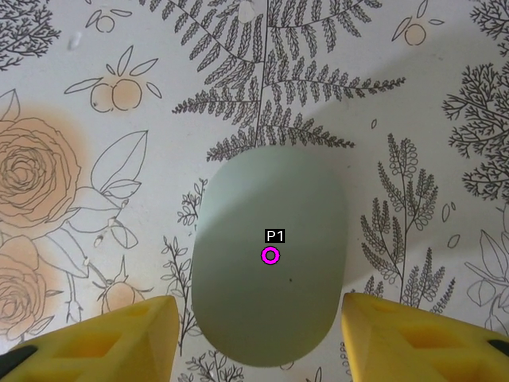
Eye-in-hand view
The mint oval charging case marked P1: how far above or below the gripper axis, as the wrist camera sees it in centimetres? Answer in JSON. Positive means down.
{"down_cm": -2.3}

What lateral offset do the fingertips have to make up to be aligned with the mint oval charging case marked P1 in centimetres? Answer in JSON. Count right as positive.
{"right_cm": 0.2}

